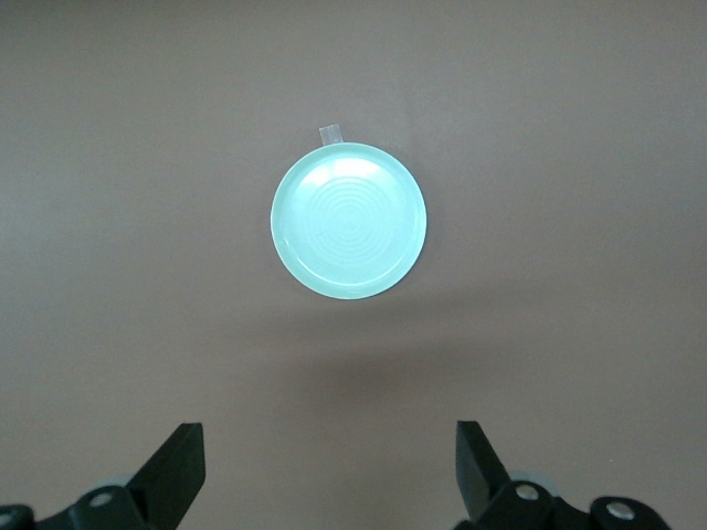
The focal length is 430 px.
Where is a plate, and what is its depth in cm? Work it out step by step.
Pixel: (347, 215)
Edge pixels: (348, 142), (348, 298)
Apparent size = 298 − 142 = 156 px
Actual size ≈ 18.6 cm
Depth = focal length × actual size ÷ apparent size = 430 × 18.6 ÷ 156 = 51.3 cm
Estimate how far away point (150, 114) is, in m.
0.512
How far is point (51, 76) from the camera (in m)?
0.512
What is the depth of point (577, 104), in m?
0.485
